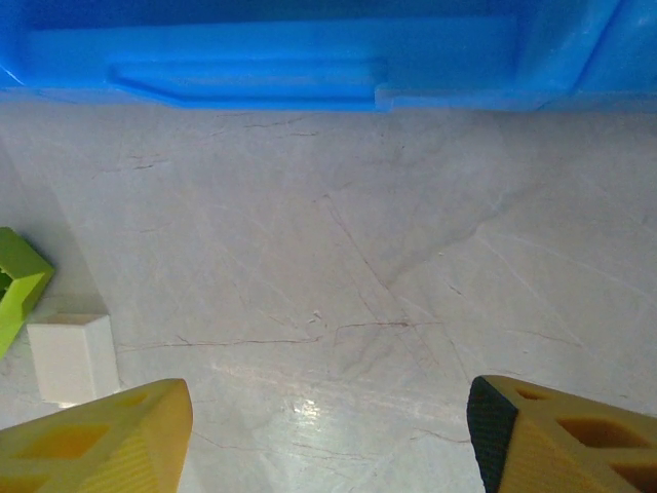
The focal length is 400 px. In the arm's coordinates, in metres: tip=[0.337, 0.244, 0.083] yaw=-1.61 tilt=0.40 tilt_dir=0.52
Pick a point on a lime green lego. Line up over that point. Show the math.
Lime green lego: pixel (26, 272)
Where the gripper would land: (367, 315)
Offset right in the image: about -0.147 m
Offset up in the image: about 0.015 m
Image right, in the arm's axes = (cos(yaw), sin(yaw)) = (cos(-1.61), sin(-1.61)) = (-0.039, -0.999)
Image up, in the arm's axes = (-sin(yaw), cos(yaw)) = (0.999, -0.039)
Move = offset right * image right + offset up * image up = -0.147 * (-0.039, -0.999) + 0.015 * (0.999, -0.039) = (0.021, 0.146) m
Target = tip + move = (0.337, 0.244) + (0.021, 0.146) = (0.358, 0.390) m
Length of the move = sqrt(0.021^2 + 0.146^2) = 0.148 m
Lined up to begin with (within 0.02 m)? 0.148 >= 0.02, so no
